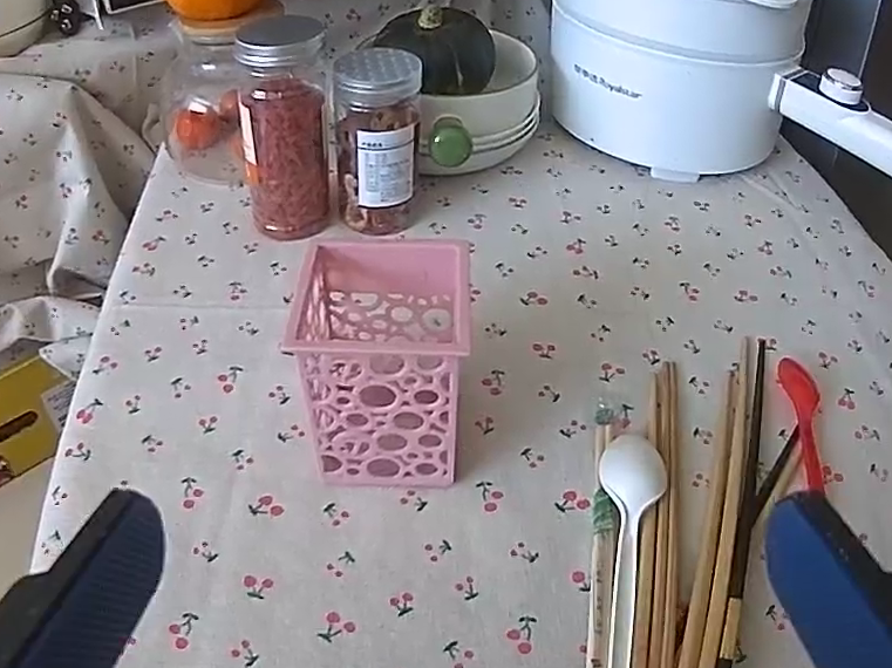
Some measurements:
Prompt: Of the two, the white electric pot at <679, 42> and the white spoon, which one is farther back?
Response: white electric pot

Prompt: Please work out how wide the pink holder is. In metres, please. Number only.
Response: 0.068

Prompt: I'm curious how long the pink holder is. In metres, please. Number only.
Response: 0.119

